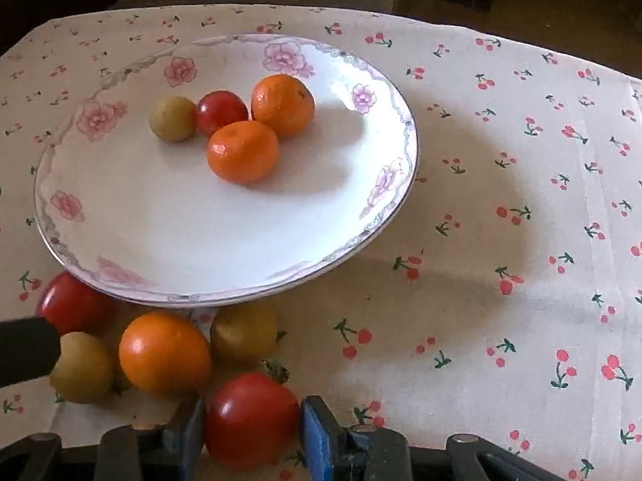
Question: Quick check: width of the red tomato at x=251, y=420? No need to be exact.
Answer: 3 centimetres

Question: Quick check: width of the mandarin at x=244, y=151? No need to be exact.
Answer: 3 centimetres

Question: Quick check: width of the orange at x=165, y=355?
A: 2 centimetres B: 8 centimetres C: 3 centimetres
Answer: C

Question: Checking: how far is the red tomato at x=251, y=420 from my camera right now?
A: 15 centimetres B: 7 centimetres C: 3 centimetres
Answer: A

